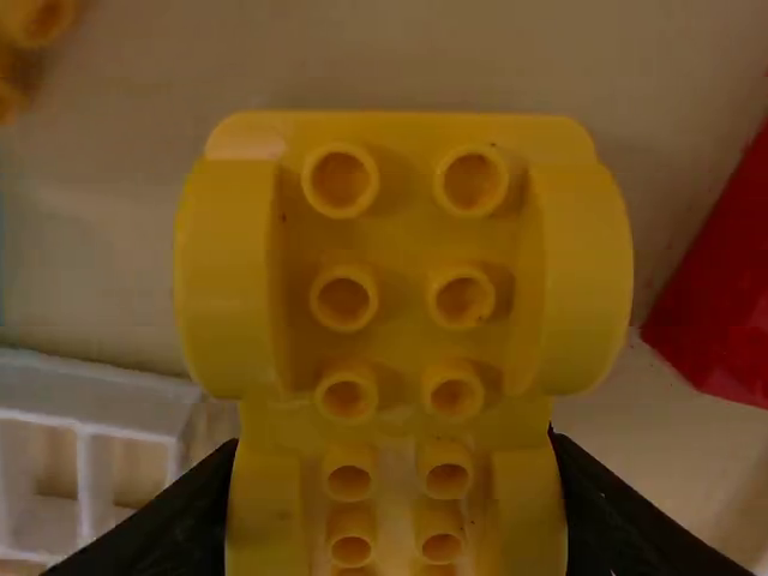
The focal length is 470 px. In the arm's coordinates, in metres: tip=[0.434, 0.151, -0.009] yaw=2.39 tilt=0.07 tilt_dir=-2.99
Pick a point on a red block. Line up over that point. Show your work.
Red block: pixel (708, 321)
Spot straight below the gripper: (396, 462)
Error right in the image ≈ 0.053 m
Error up in the image ≈ 0.032 m
Image right, in the arm's axes = (cos(yaw), sin(yaw)) = (cos(2.39), sin(2.39)) = (-0.731, 0.683)
Image up, in the arm's axes = (-sin(yaw), cos(yaw)) = (-0.683, -0.731)
Move = error right × image right + error up × image up = 0.053 × (-0.731, 0.683) + 0.032 × (-0.683, -0.731) = (-0.061, 0.013) m
Goal = tip + move = (0.434, 0.151) + (-0.061, 0.013) = (0.373, 0.164) m
Distance to move = √((-0.061)² + 0.013²) = 0.062 m
Lined up already (within 0.02 m)? 0.062 ≥ 0.02, so no
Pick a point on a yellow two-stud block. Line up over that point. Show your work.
Yellow two-stud block: pixel (399, 279)
Spot straight below the gripper: (396, 462)
Error right in the image ≈ -0.001 m
Error up in the image ≈ 0.045 m
Image right, in the arm's axes = (cos(yaw), sin(yaw)) = (cos(2.39), sin(2.39)) = (-0.731, 0.683)
Image up, in the arm's axes = (-sin(yaw), cos(yaw)) = (-0.683, -0.731)
Move = error right × image right + error up × image up = -0.001 × (-0.731, 0.683) + 0.045 × (-0.683, -0.731) = (-0.030, -0.034) m
Goal = tip + move = (0.434, 0.151) + (-0.030, -0.034) = (0.404, 0.117) m
Distance to move = √((-0.030)² + (-0.034)²) = 0.045 m
Lined up already (within 0.02 m)? 0.045 ≥ 0.02, so no
